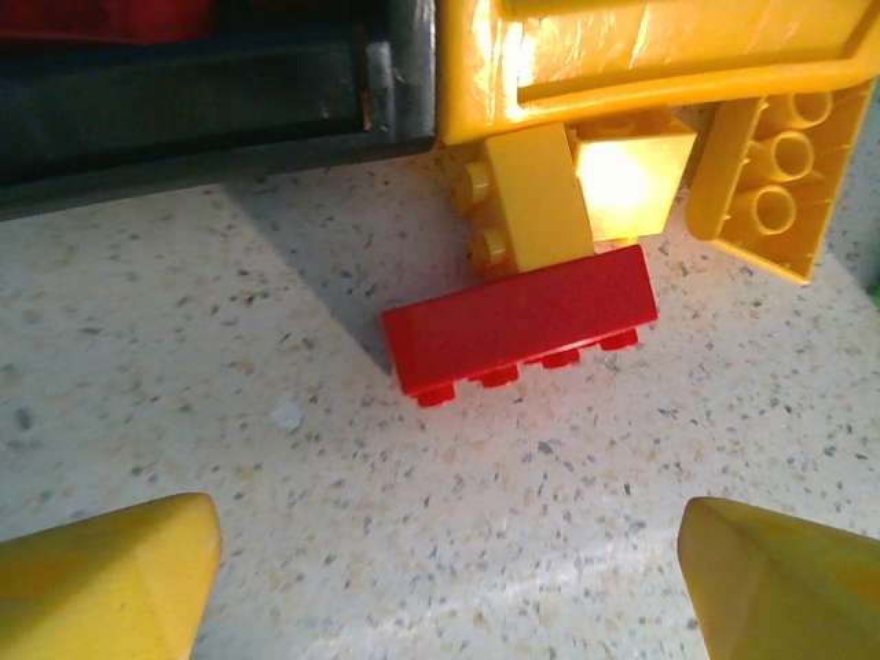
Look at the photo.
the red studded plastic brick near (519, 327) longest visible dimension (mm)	63
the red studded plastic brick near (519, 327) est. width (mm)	20
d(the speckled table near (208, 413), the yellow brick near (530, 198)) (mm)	98
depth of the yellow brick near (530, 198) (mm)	122
